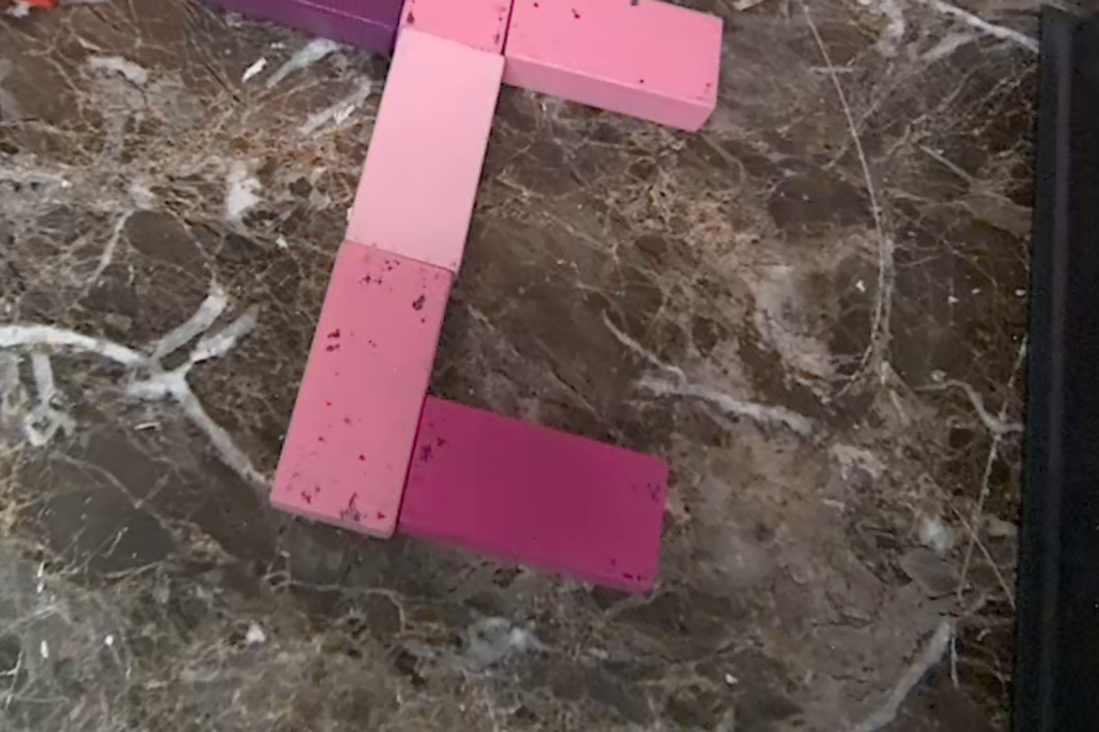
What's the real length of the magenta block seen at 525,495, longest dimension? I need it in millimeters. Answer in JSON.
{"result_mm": 60}
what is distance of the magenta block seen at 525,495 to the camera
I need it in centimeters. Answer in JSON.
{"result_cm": 21.8}
